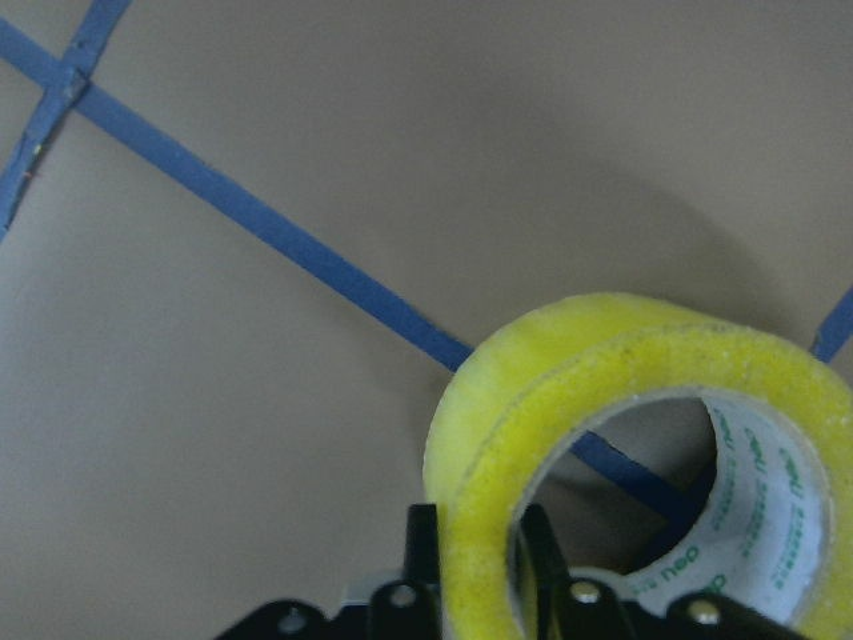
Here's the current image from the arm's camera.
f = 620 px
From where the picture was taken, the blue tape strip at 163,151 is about 0.190 m away.
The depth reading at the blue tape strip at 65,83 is 0.188 m.
